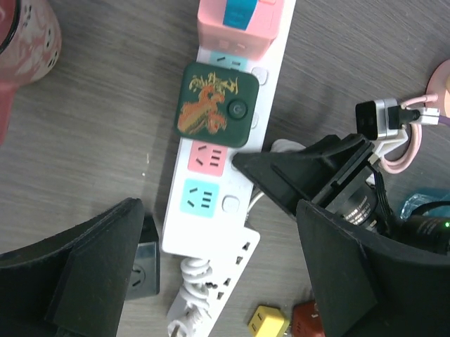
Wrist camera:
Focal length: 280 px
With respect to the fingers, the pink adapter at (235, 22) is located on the right.
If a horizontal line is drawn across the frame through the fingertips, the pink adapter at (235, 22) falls above it.
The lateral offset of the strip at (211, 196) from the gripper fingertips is 0.4 in to the left.
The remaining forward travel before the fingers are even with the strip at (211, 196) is 2.6 in.
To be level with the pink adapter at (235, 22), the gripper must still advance 4.3 in.
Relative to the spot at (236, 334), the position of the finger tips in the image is higher.
